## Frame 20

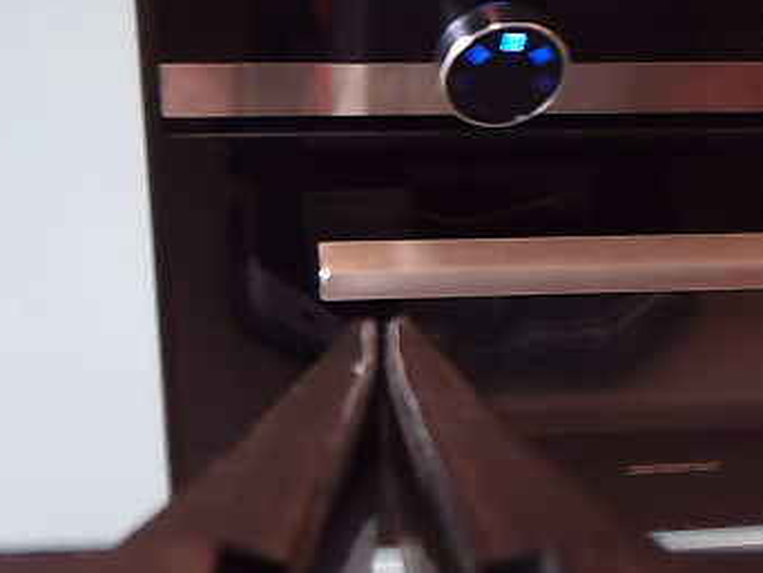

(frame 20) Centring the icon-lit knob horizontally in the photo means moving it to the left.
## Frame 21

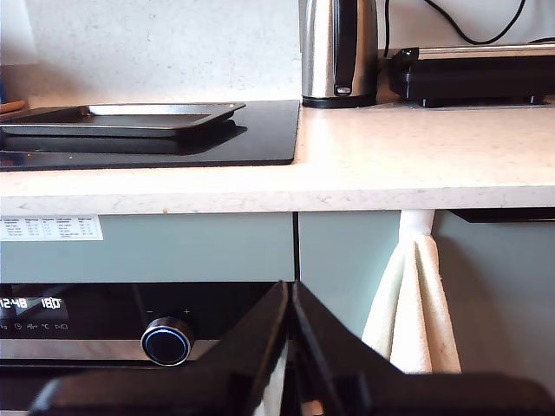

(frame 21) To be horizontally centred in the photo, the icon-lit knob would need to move right.
